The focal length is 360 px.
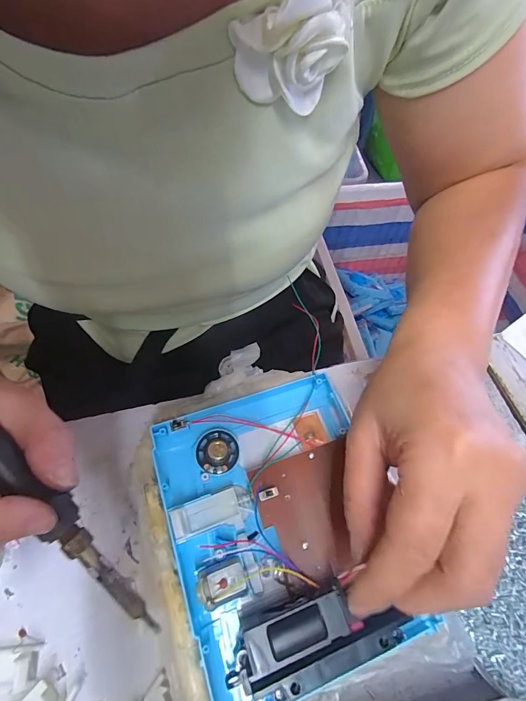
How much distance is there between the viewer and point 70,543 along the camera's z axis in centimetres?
16.4

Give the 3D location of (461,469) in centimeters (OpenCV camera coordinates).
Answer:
(7.7, 4.6, 13.7)

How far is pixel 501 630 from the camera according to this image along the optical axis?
22.1 centimetres

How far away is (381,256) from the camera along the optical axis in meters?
1.095

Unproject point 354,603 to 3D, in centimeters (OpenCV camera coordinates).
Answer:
(4.0, 10.9, 15.4)

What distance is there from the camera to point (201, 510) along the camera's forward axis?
217 mm

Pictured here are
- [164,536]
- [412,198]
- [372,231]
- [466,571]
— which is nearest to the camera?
[466,571]

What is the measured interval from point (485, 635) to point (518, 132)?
35.0cm

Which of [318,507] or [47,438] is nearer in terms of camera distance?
[47,438]

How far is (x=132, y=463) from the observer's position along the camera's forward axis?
269mm

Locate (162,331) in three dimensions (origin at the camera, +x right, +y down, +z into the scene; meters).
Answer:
(-0.100, -0.019, 0.352)

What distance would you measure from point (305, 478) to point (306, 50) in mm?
227

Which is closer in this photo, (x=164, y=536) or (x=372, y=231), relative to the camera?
(x=164, y=536)

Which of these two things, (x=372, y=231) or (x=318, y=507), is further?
(x=372, y=231)

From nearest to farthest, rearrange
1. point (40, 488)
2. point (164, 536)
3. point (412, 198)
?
1. point (40, 488)
2. point (164, 536)
3. point (412, 198)

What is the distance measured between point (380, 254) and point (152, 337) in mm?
916

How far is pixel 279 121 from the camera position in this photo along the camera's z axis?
18.6 cm

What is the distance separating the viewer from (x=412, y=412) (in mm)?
157

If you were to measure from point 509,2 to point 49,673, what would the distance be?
1.495ft

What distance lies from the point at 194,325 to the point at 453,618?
11.59 inches

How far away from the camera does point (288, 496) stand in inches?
8.98

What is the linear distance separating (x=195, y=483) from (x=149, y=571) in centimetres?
5.4

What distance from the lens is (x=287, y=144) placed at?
19.7 cm
